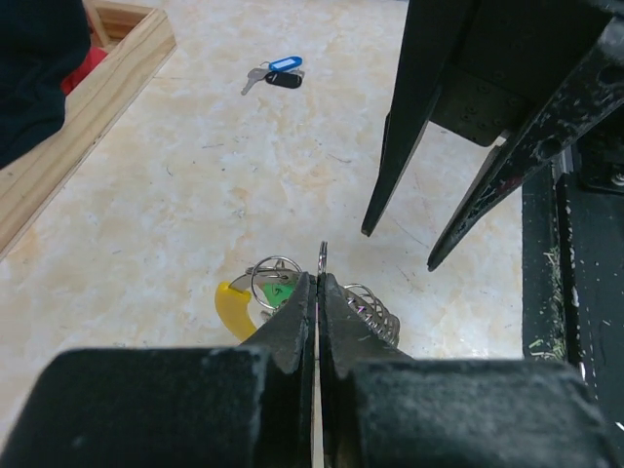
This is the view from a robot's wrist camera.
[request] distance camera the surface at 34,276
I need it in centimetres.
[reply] 33.8 centimetres
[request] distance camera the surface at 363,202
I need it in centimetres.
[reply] 37.8 centimetres
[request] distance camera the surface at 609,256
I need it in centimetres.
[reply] 33.6 centimetres
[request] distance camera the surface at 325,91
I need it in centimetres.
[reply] 47.3 centimetres
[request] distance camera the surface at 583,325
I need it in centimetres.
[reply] 30.4 centimetres
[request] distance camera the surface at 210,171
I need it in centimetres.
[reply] 40.3 centimetres
